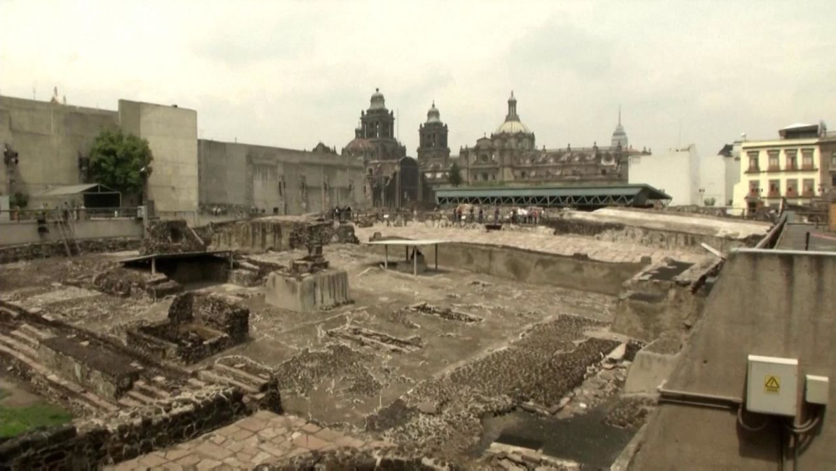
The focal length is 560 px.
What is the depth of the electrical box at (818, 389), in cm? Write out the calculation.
Edge pixels: (816, 375), (816, 404)
Actual size ≈ 24.3 cm
Size in the image = 404 − 375 = 29 px
Depth = focal length × actual size / size in the image = 560 × 24.3 / 29 = 469.2 cm
